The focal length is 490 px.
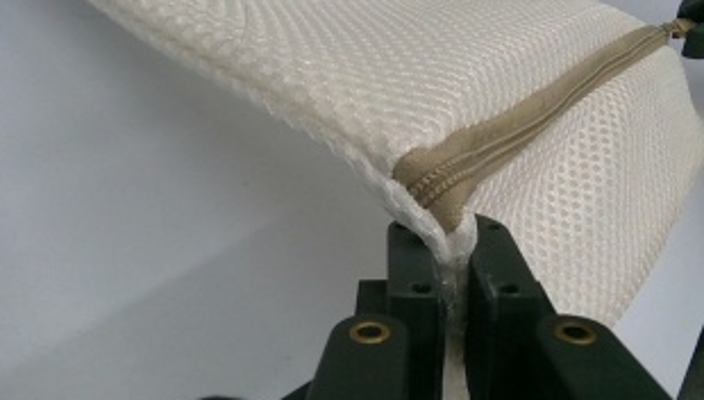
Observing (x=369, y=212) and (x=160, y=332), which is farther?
(x=369, y=212)

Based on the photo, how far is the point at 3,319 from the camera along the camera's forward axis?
0.110 metres

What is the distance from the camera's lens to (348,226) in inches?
6.10

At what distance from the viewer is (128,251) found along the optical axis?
5.03 inches

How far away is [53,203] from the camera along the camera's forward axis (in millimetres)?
129

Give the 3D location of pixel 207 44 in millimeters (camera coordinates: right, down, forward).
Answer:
(-33, -36, 119)

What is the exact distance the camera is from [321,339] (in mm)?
130

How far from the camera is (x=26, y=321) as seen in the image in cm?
11.1

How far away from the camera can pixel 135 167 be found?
14.3 centimetres

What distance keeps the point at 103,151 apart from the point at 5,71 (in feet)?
0.119

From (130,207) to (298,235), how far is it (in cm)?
4.5

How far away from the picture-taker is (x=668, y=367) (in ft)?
0.532

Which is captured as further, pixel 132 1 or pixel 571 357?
pixel 132 1

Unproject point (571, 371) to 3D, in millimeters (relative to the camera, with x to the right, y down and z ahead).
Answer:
(27, 21, 58)

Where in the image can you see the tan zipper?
(525, 114)

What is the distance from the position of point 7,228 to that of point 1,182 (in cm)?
1.3

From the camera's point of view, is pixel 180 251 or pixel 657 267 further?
pixel 657 267

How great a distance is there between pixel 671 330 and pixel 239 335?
0.514ft
